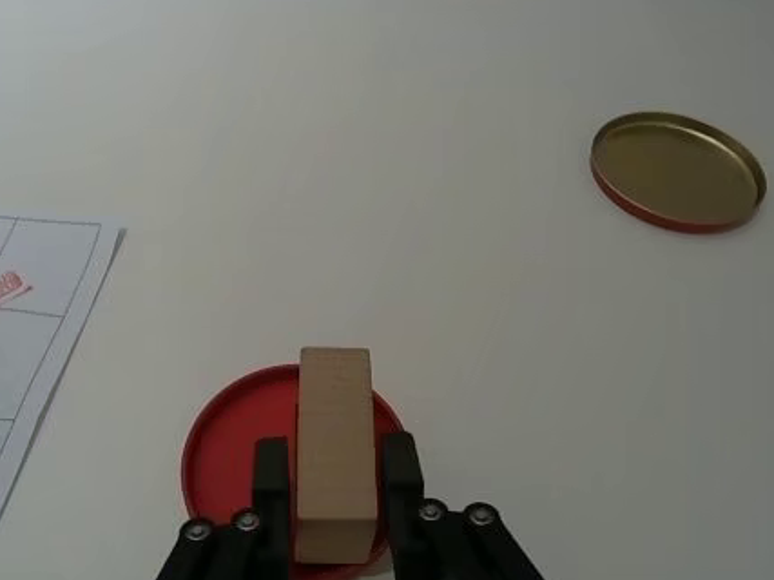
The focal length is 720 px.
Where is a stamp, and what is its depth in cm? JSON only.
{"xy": [336, 446], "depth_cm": 16.4}
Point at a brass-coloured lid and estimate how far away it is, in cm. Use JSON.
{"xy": [675, 169], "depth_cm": 29.1}
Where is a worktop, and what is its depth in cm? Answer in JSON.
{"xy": [283, 111], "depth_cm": 31.1}
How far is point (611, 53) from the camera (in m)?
0.341
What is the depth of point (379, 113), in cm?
31.2
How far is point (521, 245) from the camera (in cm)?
26.8
